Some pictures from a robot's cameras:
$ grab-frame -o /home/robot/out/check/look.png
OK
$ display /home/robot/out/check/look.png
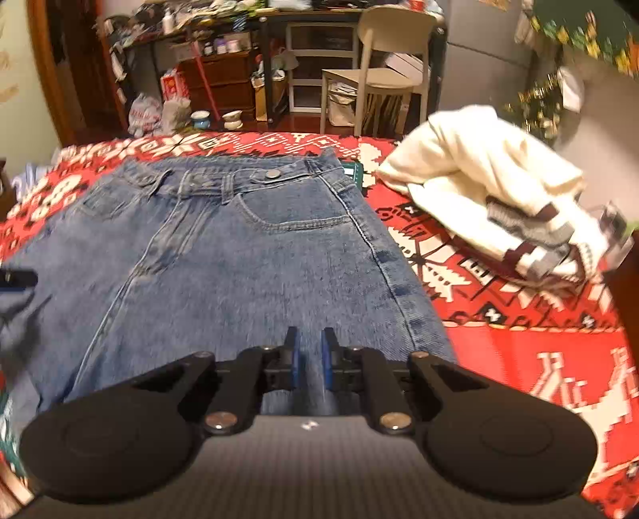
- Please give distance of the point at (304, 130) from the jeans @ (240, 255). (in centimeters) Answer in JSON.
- {"value_cm": 158.3}
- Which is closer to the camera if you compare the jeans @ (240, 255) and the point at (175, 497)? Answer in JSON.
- {"value": "point at (175, 497)"}
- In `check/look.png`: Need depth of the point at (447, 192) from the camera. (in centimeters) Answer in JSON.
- {"value_cm": 27.3}
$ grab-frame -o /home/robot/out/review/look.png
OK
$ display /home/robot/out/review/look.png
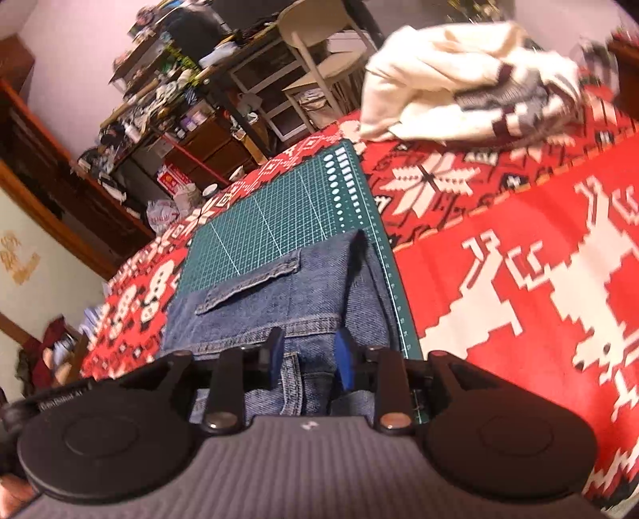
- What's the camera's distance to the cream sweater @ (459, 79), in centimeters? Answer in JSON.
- {"value_cm": 21.9}
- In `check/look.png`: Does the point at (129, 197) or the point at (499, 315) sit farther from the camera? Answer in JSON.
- {"value": "point at (129, 197)"}
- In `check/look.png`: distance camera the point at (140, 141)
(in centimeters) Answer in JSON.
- {"value_cm": 47.1}
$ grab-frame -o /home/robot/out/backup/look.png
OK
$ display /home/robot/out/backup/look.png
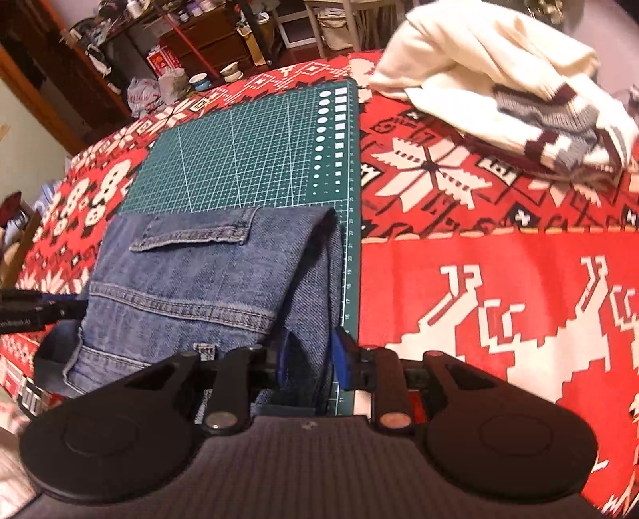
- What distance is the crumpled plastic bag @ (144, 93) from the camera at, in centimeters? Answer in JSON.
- {"value_cm": 167.6}
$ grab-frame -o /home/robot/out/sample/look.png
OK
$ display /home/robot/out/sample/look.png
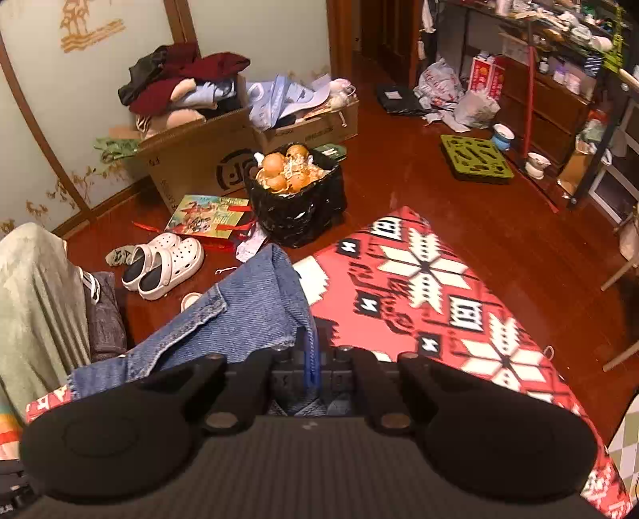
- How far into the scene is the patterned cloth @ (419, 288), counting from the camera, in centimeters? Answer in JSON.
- {"value_cm": 28.4}
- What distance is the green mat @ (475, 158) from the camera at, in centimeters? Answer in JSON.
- {"value_cm": 111.7}
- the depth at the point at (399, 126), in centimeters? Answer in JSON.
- {"value_cm": 137.6}
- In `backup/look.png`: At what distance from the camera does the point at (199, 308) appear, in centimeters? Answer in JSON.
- {"value_cm": 17.2}
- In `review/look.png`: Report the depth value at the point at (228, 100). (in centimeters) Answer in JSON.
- {"value_cm": 148.1}
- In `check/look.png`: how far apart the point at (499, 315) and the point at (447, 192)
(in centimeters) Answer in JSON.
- {"value_cm": 13.4}
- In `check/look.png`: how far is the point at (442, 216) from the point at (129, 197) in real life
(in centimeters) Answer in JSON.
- {"value_cm": 35.3}
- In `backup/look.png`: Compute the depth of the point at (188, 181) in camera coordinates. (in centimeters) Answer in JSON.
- {"value_cm": 29.7}
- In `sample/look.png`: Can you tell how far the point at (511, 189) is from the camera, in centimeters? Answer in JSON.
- {"value_cm": 107.7}
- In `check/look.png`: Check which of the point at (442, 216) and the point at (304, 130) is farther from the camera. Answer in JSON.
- {"value": "point at (304, 130)"}
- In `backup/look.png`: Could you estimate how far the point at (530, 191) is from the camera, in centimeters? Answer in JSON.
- {"value_cm": 17.7}
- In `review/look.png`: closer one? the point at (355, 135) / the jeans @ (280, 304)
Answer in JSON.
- {"value": "jeans @ (280, 304)"}
